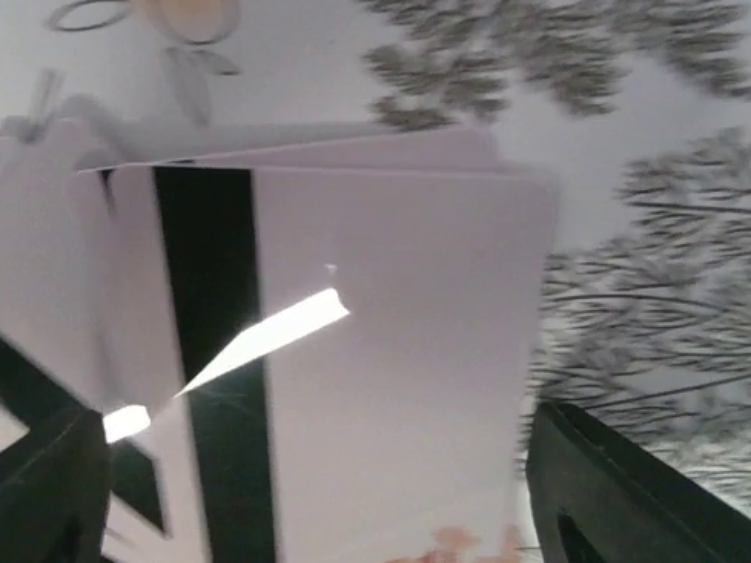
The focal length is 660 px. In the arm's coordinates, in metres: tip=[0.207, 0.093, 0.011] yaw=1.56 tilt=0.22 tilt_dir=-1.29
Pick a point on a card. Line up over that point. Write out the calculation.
Card: at (389, 393)
Going straight down, the gripper lands at: (336, 404)
Error right in the image ≈ 0.008 m
Error up in the image ≈ 0.004 m
Image right, in the arm's axes = (cos(yaw), sin(yaw)) = (cos(1.56), sin(1.56)) = (0.011, 1.000)
Image up, in the arm's axes = (-sin(yaw), cos(yaw)) = (-1.000, 0.011)
Move = error right × image right + error up × image up = 0.008 × (0.011, 1.000) + 0.004 × (-1.000, 0.011) = (-0.004, 0.008) m
New position = tip + move = (0.207, 0.093) + (-0.004, 0.008) = (0.203, 0.101) m
Length of the move = √((-0.004)² + 0.008²) = 0.009 m
Lined up before moving (within 0.02 m)? 0.009 < 0.02, so yes
